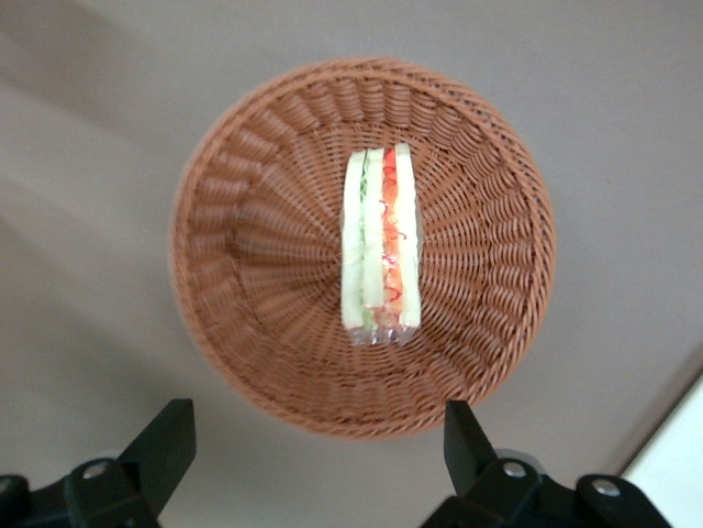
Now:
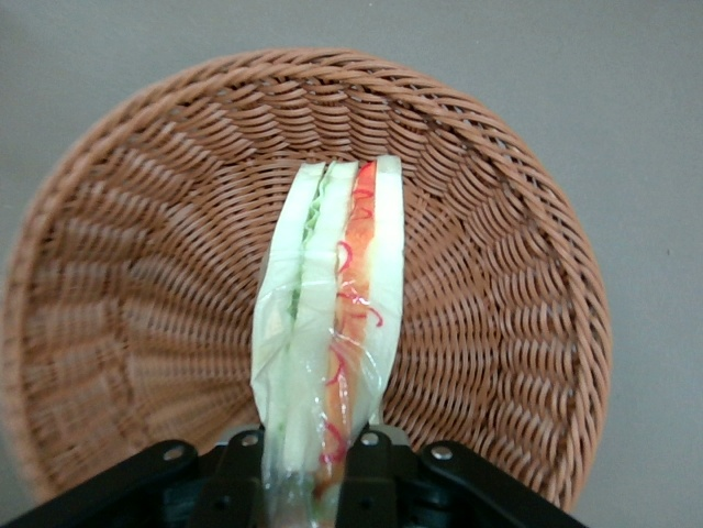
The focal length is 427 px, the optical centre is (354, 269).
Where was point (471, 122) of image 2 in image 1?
[465, 101]
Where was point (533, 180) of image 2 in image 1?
[505, 138]
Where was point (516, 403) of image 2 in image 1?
[500, 287]
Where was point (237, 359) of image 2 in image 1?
[314, 265]
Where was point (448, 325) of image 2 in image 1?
[453, 236]
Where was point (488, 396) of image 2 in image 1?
[482, 284]
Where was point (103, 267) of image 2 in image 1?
[222, 209]
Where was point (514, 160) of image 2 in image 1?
[493, 124]
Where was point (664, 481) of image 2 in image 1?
[602, 337]
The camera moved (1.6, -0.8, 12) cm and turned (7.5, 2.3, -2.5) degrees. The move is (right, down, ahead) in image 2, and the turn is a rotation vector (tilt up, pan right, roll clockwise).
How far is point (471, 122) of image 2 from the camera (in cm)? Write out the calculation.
In image 1: (465, 101)
Lens distortion: small
Corrected for the turn = (465, 101) rotated by (-7.5, -2.3, 2.5) degrees = (448, 168)
Parallax in y = 168 - 122 = 46 px
Pixels from centre = 168 - 269 = -101 px
Depth = (focal length * move down - pixels from centre * move ahead) / parallax = (427 * (-0.8) - (-101) * 12) / 46 = (-341.6 - (-1212)) / 46 = 870.4 / 46 = 18.9 cm
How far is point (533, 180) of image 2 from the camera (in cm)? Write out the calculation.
In image 1: (505, 138)
Lens distortion: small
Corrected for the turn = (505, 138) rotated by (-7.5, -2.3, 2.5) degrees = (486, 204)
Parallax in x = 486 - 533 = -47 px
Pixels from centre = 486 - 354 = 132 px
Depth = (focal length * move right - pixels from centre * move ahead) / parallax = (427 * 1.6 - 132 * 12) / (-47) = (683.2 - 1584) / (-47) = -900.8 / (-47) = 19.2 cm
